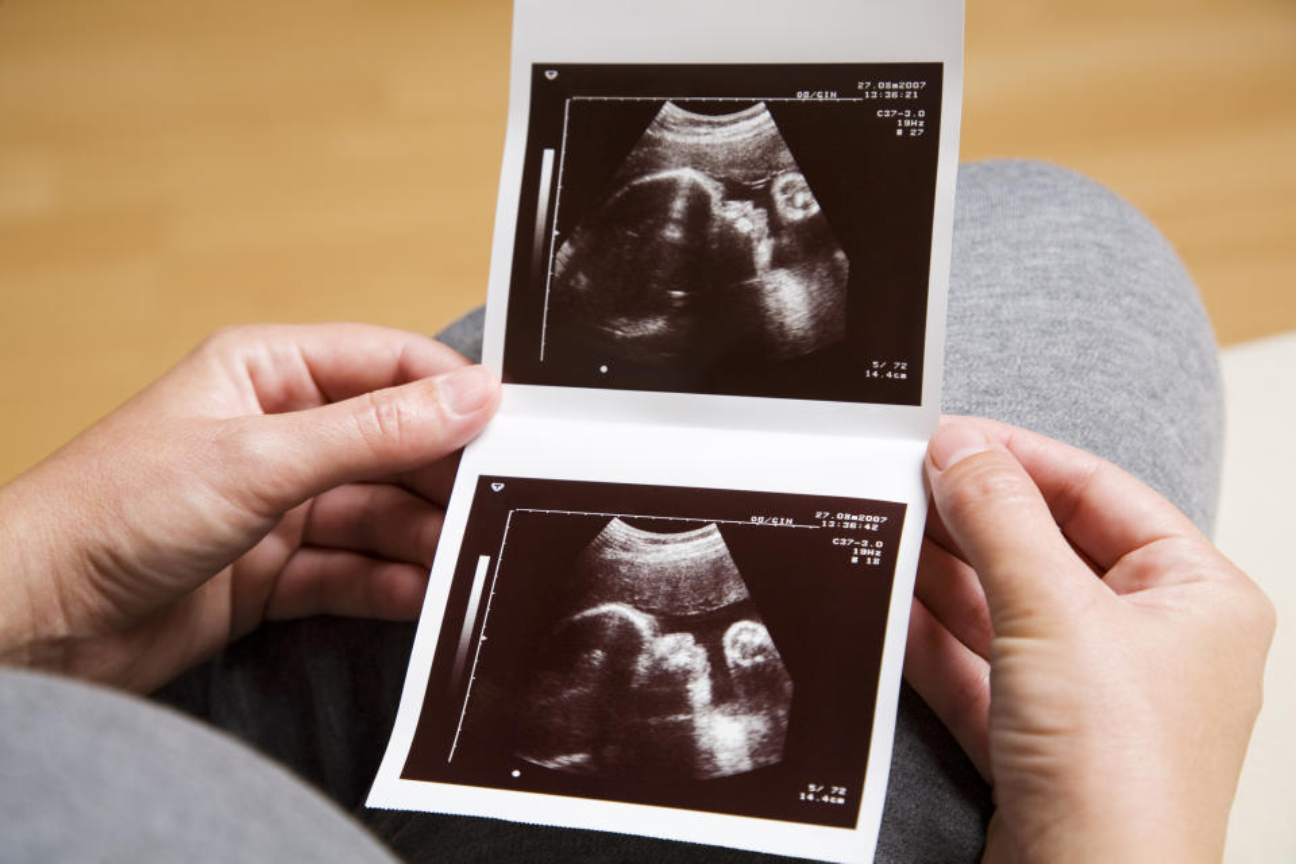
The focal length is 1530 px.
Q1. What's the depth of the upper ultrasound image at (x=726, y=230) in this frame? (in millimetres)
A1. 364 mm

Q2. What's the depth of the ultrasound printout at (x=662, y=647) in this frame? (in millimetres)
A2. 339 mm

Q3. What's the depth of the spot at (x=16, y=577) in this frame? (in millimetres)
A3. 346 mm

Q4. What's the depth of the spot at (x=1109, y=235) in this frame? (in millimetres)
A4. 401 mm

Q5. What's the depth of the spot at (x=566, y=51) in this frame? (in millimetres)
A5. 375 mm

